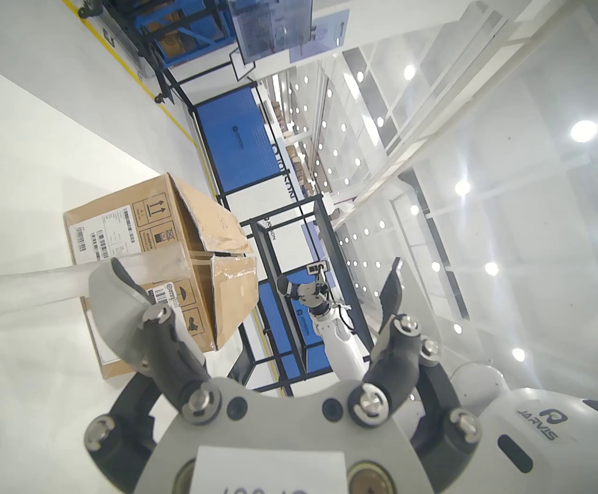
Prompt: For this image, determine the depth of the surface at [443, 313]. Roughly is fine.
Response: ~531 cm

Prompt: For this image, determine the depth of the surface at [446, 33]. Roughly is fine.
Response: ~332 cm

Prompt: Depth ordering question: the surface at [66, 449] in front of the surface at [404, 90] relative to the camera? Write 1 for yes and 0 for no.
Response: 1

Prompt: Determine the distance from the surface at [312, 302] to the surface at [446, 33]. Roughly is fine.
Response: ~528 cm

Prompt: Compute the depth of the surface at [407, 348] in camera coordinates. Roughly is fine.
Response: ~7 cm

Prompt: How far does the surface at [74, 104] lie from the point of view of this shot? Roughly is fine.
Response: ~115 cm

